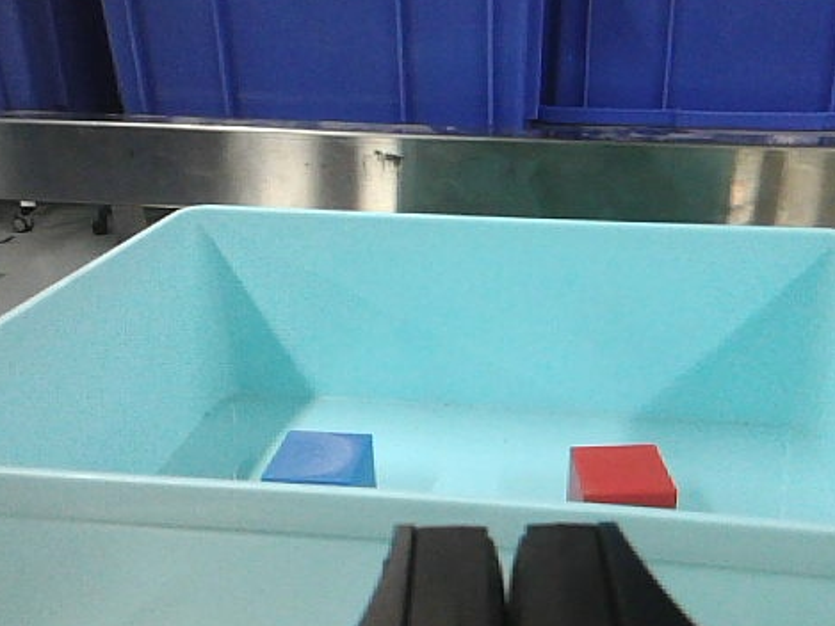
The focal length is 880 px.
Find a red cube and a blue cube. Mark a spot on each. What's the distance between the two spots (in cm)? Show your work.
Red cube: pixel (620, 475), depth ~ 32.2 cm
Blue cube: pixel (317, 457), depth ~ 32.8 cm
Offset across the image ~ 11.2 cm
Depth offset = 32.8 - 32.2 = 0.6 cm
Distance = sqrt(offset across the image**2 + depth offset**2) = sqrt(11.2**2 + 0.6**2) = 11.2 cm
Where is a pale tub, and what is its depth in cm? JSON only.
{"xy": [113, 607], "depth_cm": 24.0}
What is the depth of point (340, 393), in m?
0.446
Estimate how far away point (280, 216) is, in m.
0.412
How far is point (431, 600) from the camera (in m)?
0.094
